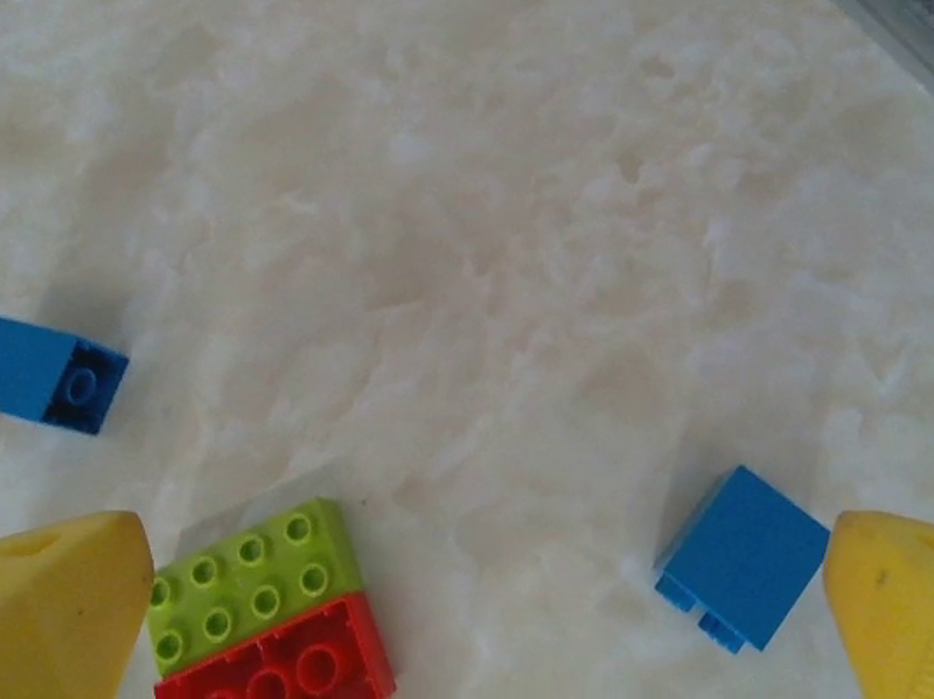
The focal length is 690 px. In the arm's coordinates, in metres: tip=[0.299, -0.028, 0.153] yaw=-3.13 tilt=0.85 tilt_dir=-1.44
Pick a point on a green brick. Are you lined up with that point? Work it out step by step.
Green brick: at (223, 595)
Going straight down, the gripper lands at: (549, 560)
Offset right in the image ~ -0.101 m
Offset up in the image ~ -0.010 m
Image right, in the arm's axes = (cos(yaw), sin(yaw)) = (cos(-3.13), sin(-3.13)) = (-1.000, -0.012)
Image up, in the arm's axes = (-sin(yaw), cos(yaw)) = (0.012, -1.000)
Move = offset right * image right + offset up * image up = -0.101 * (-1.000, -0.012) + (-0.010) * (0.012, -1.000) = (0.101, 0.011) m
New position = tip + move = (0.299, -0.028) + (0.101, 0.011) = (0.400, -0.017) m
Distance to move = sqrt(0.101**2 + 0.011**2) = 0.102 m
Lined up (within 0.02 m)? 0.102 >= 0.02, so no
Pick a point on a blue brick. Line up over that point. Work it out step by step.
Blue brick: at (27, 371)
Going straight down, the gripper lands at: (549, 560)
Offset right in the image ~ -0.175 m
Offset up in the image ~ 0.062 m
Image right, in the arm's axes = (cos(yaw), sin(yaw)) = (cos(-3.13), sin(-3.13)) = (-1.000, -0.012)
Image up, in the arm's axes = (-sin(yaw), cos(yaw)) = (0.012, -1.000)
Move = offset right * image right + offset up * image up = -0.175 * (-1.000, -0.012) + 0.062 * (0.012, -1.000) = (0.176, -0.060) m
New position = tip + move = (0.299, -0.028) + (0.176, -0.060) = (0.475, -0.088) m
Distance to move = sqrt(0.176**2 + (-0.060)**2) = 0.186 m
Lined up before moving (within 0.02 m)? 0.186 >= 0.02, so no
